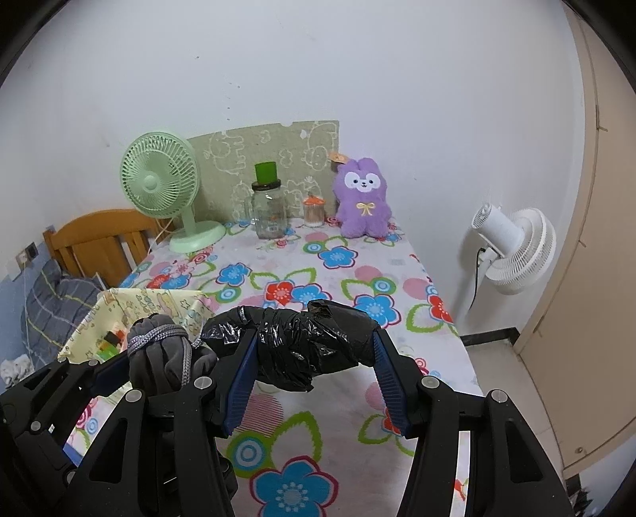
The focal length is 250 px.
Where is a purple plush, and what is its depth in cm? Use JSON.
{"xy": [363, 212], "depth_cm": 56.8}
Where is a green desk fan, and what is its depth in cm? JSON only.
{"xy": [159, 178], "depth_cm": 43.0}
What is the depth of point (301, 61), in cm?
46.9
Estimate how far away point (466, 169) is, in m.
0.62
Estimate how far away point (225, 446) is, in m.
0.21
